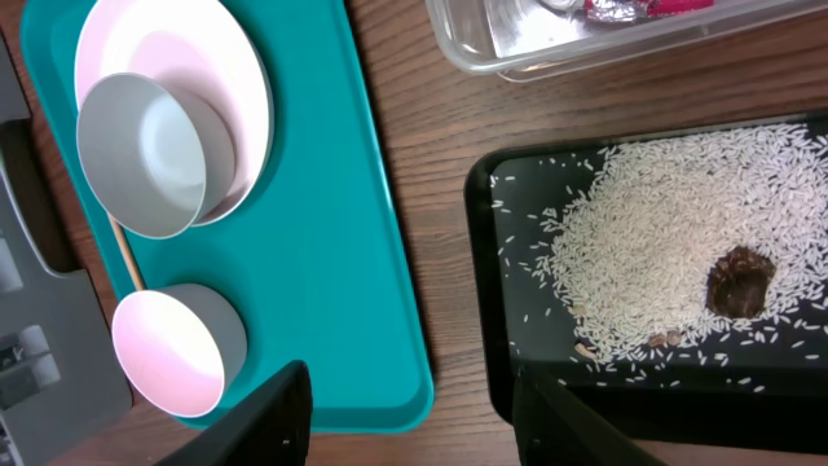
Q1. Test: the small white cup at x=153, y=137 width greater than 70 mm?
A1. yes

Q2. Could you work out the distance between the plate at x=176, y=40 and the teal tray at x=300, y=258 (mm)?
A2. 194

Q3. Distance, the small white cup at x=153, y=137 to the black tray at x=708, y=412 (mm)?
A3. 460

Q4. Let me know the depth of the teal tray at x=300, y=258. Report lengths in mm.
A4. 346

